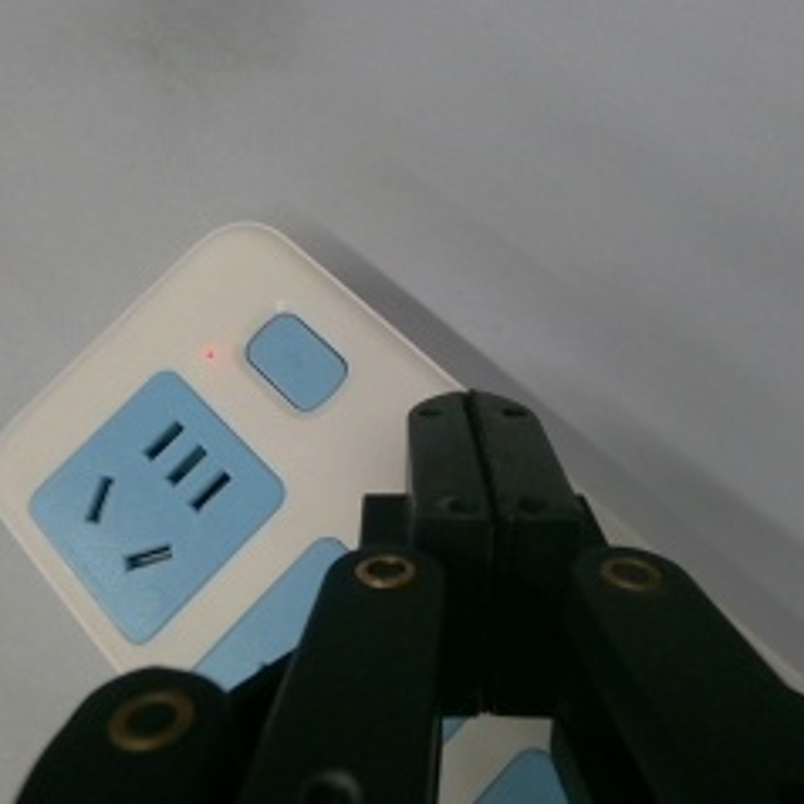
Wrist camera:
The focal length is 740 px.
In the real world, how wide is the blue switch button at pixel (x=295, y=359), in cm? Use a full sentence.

From the image, the width of the blue switch button at pixel (x=295, y=359) is estimated at 1.1 cm.

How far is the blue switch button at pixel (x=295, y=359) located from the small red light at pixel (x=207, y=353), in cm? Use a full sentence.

The distance of the blue switch button at pixel (x=295, y=359) from the small red light at pixel (x=207, y=353) is about 1.6 cm.

